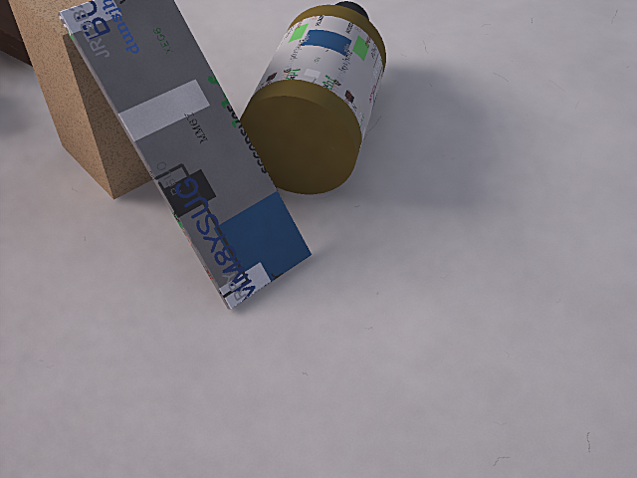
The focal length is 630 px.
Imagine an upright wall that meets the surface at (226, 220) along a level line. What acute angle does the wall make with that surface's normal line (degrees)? about 45°
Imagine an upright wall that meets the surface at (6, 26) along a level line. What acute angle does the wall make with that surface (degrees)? about 49°
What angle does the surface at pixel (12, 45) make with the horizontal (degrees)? about 90°
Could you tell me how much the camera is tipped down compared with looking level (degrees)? about 48°
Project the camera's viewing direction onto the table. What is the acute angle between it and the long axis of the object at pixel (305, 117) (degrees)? about 13°
